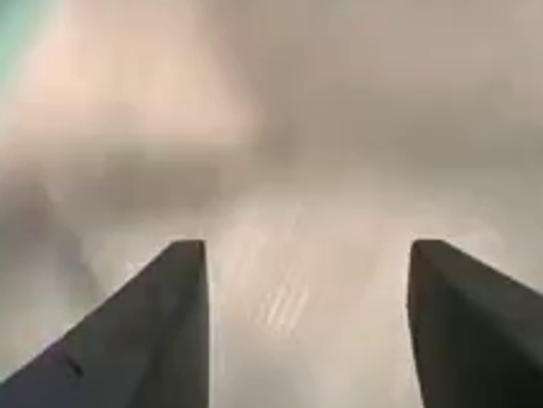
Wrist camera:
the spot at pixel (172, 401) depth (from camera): 3.1 inches
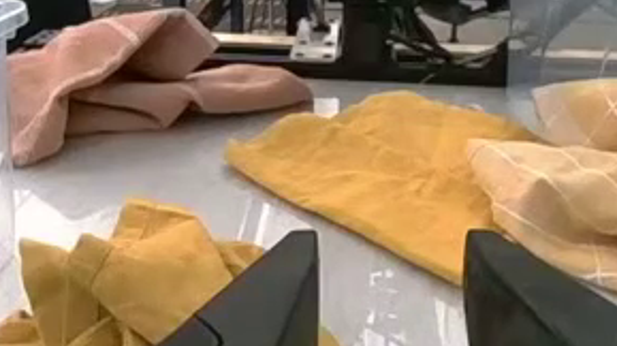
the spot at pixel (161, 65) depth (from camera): 23.8 inches
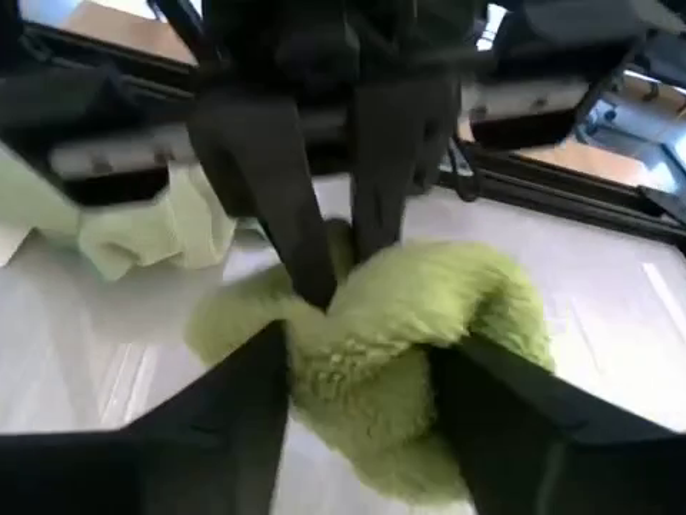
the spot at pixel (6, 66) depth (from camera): 14.7 inches
